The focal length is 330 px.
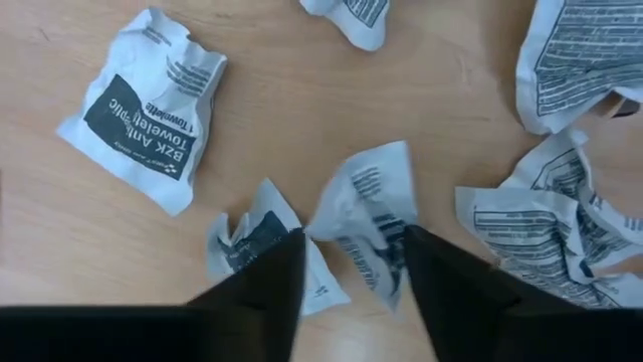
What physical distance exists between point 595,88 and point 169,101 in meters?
0.126

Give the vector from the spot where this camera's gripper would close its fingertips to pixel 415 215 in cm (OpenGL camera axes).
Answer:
(2.1, 0.7, -0.3)

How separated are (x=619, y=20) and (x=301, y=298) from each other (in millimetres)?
112

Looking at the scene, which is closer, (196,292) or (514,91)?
(514,91)

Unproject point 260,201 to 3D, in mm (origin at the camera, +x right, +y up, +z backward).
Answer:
(-23, -7, -117)

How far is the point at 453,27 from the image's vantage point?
0.093 metres

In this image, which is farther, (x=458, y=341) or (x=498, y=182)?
(x=498, y=182)

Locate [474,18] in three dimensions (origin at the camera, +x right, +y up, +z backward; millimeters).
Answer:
(43, 47, -92)

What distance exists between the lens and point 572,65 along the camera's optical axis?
0.296ft

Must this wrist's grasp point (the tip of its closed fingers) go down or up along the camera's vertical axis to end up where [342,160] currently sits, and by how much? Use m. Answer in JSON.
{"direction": "up", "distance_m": 0.026}

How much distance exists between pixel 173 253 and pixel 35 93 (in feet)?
0.234

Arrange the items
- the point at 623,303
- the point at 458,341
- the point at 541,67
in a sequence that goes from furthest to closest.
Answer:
the point at 623,303 > the point at 541,67 > the point at 458,341

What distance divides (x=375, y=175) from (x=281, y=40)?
0.165ft

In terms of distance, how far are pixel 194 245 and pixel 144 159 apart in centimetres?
3.8

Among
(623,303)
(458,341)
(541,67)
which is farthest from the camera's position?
(623,303)

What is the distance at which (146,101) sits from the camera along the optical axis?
0.329 feet

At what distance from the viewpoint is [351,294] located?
0.431 feet

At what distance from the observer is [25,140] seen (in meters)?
0.112

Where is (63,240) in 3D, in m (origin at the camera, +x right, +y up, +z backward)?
(-0.104, -0.023, -0.128)

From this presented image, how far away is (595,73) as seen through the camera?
0.296 feet

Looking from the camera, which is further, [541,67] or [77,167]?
[77,167]

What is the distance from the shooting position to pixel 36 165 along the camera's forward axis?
0.116 m

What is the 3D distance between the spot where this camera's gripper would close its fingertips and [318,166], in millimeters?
27

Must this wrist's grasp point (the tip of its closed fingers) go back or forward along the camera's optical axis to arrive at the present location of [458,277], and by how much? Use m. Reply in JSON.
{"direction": "back", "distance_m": 0.039}

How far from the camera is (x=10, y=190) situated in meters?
0.120

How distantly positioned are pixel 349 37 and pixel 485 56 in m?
0.041

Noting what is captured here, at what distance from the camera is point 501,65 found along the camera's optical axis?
0.315 feet
